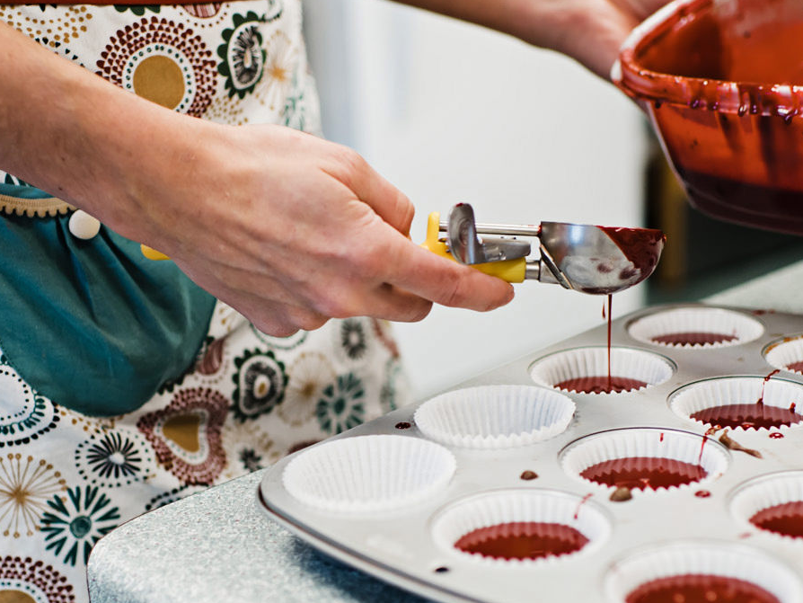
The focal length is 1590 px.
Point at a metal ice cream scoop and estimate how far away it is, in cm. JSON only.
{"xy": [548, 251], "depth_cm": 69.0}
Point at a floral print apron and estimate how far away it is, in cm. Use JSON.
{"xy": [1, 453], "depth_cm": 75.4}
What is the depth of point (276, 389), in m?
0.841
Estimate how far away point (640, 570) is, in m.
0.565
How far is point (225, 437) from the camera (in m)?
0.824
